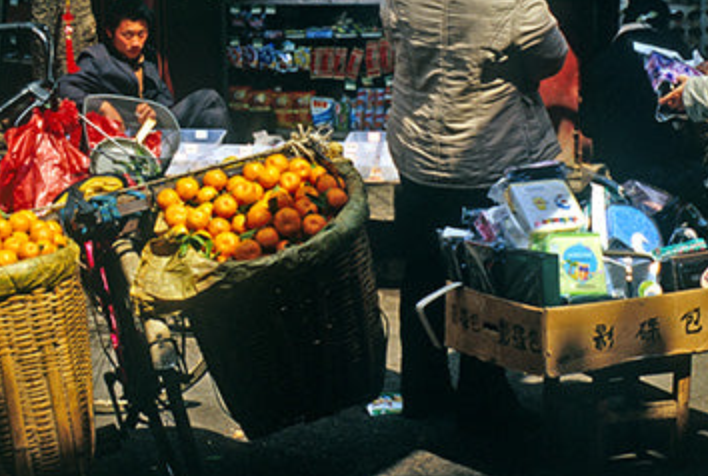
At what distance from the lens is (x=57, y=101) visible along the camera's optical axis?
759cm

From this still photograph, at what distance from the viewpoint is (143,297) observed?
3.88 meters

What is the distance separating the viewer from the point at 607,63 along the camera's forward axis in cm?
682

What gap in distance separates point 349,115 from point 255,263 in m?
6.63

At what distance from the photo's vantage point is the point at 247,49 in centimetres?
1042

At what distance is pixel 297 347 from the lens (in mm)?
4102

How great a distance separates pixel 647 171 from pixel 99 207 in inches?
144

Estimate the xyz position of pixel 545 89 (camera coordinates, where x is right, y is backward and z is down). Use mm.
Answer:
(1420, -9367, -1112)

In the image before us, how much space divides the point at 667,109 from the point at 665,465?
1343 millimetres

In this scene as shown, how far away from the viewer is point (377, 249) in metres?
7.74

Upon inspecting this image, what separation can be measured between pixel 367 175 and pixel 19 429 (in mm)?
3812

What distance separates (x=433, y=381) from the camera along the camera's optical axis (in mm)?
5299

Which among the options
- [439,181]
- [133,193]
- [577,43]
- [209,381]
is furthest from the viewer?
[577,43]

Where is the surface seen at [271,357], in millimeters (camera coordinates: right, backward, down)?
(-271, -4079, 387)

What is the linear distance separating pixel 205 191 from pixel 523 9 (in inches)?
56.1

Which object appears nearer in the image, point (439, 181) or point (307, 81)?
point (439, 181)

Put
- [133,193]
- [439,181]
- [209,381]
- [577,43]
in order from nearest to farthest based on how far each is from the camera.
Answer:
1. [133,193]
2. [439,181]
3. [209,381]
4. [577,43]

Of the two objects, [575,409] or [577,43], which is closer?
[575,409]

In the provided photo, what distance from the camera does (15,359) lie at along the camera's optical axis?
3913mm

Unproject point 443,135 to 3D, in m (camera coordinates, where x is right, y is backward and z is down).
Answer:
(0.35, -4.94, -0.41)

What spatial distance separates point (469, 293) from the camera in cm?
457

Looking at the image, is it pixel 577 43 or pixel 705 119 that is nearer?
pixel 705 119

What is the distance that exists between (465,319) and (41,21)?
504cm
